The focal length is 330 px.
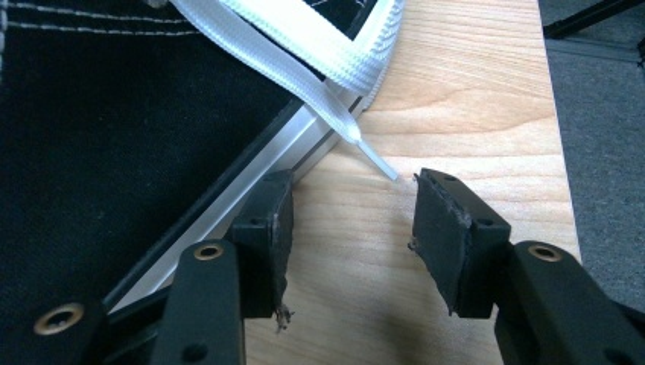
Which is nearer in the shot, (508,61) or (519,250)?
(519,250)

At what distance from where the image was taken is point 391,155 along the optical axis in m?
0.126

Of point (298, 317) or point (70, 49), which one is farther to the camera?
point (298, 317)

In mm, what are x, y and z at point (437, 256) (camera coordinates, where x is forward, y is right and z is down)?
(82, 29, 18)

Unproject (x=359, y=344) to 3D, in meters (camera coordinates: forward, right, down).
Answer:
(0.094, 0.011, 0.046)

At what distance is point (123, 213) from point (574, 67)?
135.9cm

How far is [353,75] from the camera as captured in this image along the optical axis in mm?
79

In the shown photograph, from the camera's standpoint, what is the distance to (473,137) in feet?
0.427

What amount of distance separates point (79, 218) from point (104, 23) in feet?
0.127

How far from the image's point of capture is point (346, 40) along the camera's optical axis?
7.5 cm

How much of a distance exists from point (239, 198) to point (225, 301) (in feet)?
0.123

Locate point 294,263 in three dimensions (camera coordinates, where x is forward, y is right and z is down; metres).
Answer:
(0.106, -0.009, 0.026)

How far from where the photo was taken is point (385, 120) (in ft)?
0.443

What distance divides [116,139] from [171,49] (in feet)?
0.083

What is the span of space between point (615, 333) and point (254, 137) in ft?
0.271

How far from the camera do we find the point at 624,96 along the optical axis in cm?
98.8

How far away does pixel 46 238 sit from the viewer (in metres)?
0.060

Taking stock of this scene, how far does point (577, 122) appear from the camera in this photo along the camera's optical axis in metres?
0.941

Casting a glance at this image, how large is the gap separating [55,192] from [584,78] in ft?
4.424

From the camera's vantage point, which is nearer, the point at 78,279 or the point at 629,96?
the point at 78,279

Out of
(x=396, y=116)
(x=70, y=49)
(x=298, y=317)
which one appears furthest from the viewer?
(x=396, y=116)

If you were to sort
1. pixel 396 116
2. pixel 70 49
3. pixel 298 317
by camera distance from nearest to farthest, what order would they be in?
pixel 70 49 → pixel 298 317 → pixel 396 116

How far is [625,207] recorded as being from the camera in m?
0.804
